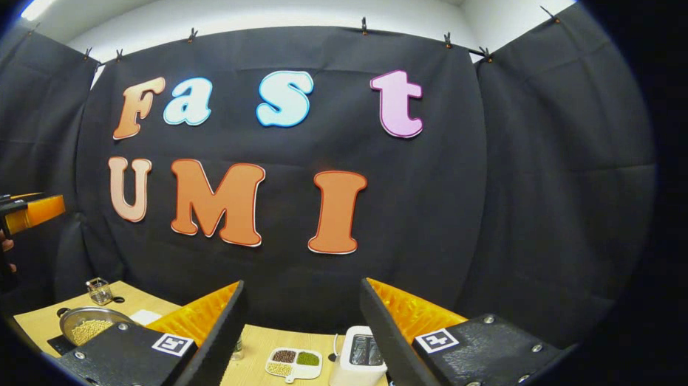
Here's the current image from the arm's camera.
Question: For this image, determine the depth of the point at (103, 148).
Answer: About 63.1 centimetres

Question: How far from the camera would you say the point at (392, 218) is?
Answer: About 72.9 centimetres

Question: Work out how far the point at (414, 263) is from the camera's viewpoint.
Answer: About 73.7 centimetres

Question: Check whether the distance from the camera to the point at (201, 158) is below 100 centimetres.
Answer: Yes

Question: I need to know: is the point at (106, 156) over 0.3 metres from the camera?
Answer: Yes

